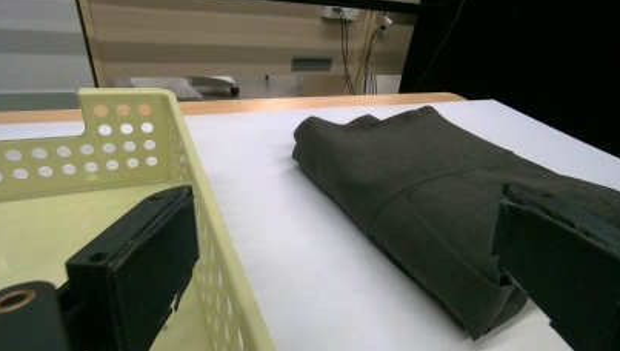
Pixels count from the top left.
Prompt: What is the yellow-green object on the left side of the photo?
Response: It is a plastic basket.

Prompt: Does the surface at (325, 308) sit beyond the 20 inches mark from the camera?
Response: no

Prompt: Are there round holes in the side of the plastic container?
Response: Yes, there are.

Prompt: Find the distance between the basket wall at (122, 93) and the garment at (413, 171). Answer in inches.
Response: 9.4 inches

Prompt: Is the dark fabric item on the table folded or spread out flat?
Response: The dark fabric item is folded.

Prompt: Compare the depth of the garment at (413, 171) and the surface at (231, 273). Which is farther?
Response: the garment at (413, 171)

